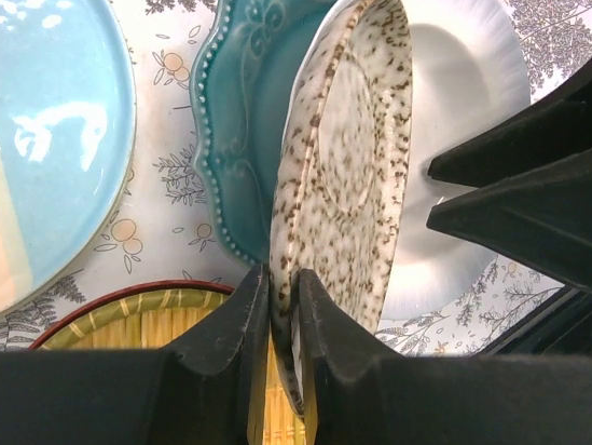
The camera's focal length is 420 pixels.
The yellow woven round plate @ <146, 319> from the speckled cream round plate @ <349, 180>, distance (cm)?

approx. 12.2 cm

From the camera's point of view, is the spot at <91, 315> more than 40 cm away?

no

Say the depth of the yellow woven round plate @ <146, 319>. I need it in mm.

approx. 210 mm

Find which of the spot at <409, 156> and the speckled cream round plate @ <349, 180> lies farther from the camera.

the spot at <409, 156>

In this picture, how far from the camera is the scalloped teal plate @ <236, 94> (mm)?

approx. 192 mm

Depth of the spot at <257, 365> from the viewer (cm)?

approx. 9.4 cm

